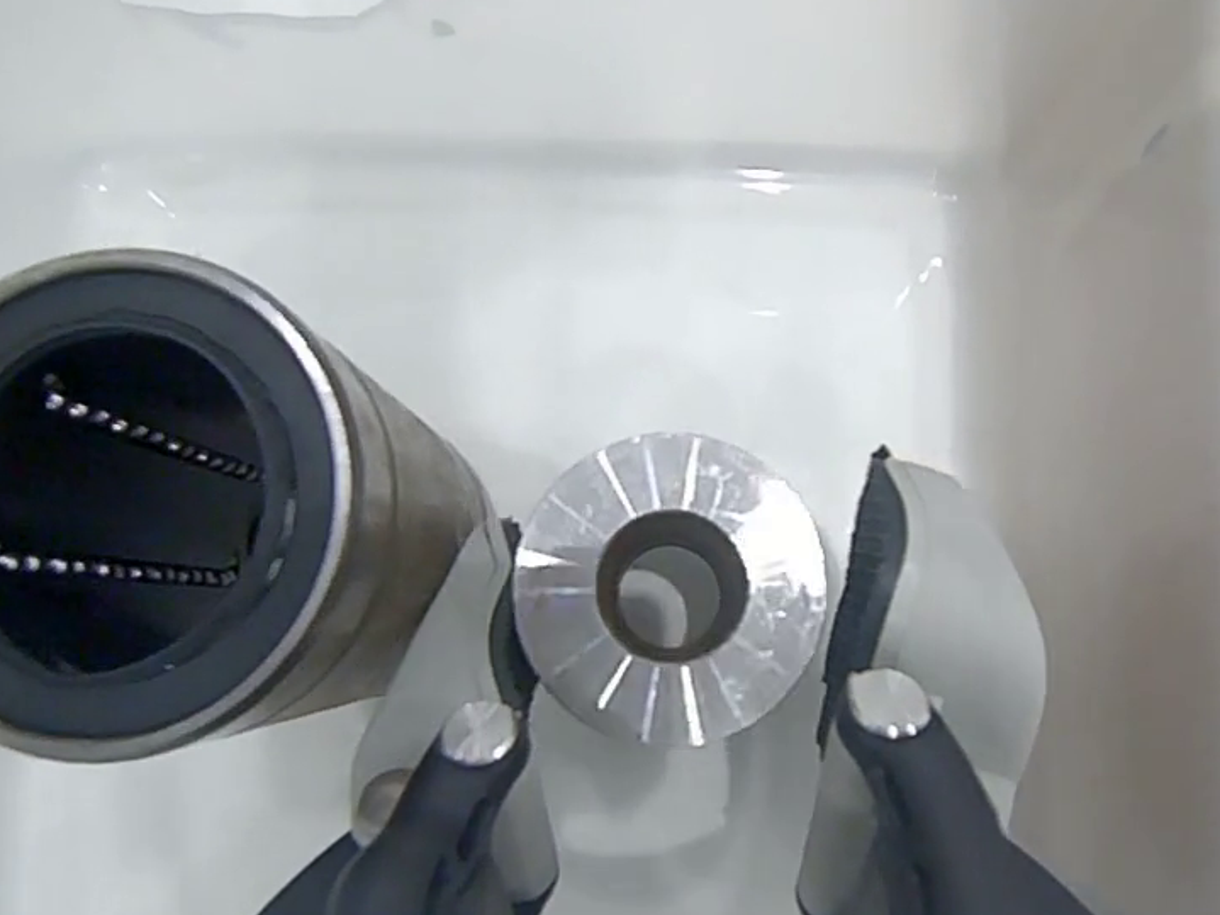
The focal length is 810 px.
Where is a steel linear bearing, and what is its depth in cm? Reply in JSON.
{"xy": [338, 547], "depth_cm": 8.1}
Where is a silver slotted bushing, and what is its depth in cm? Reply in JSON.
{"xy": [745, 657], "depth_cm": 9.7}
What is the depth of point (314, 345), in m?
0.084
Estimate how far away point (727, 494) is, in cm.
10.1
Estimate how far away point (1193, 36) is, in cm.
9.3
